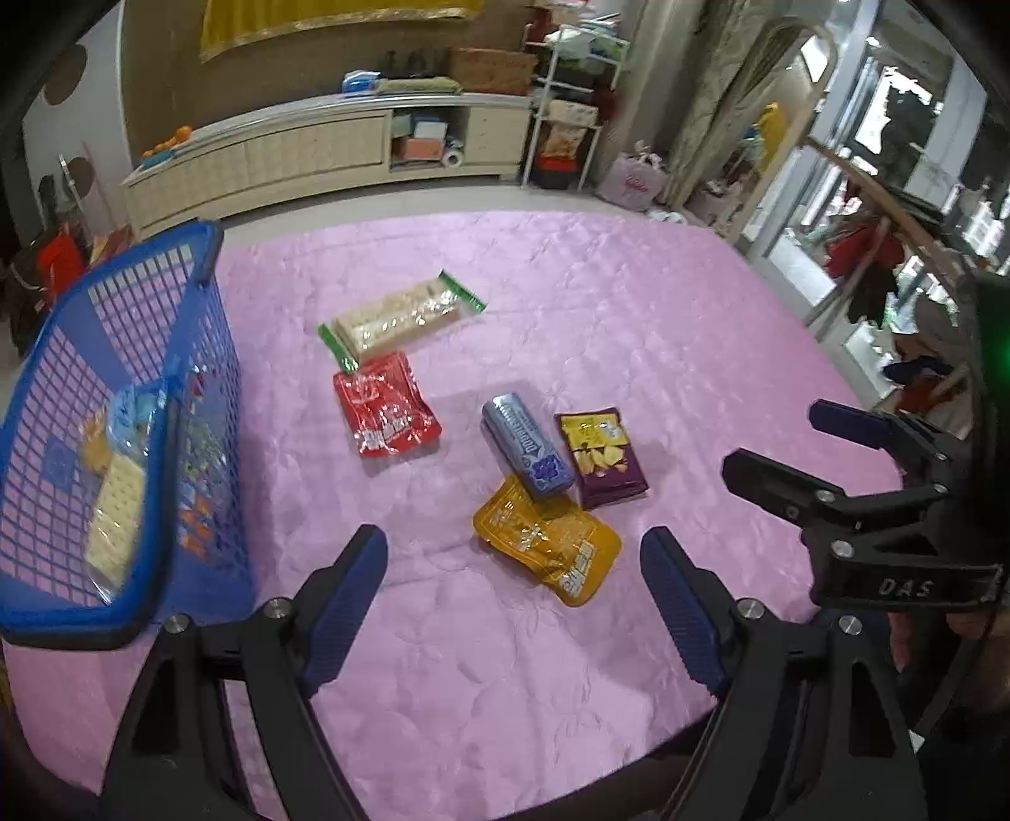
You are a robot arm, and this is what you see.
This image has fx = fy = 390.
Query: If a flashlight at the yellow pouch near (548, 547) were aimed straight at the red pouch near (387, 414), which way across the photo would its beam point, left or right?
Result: left
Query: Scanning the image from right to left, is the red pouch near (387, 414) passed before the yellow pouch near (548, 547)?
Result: no
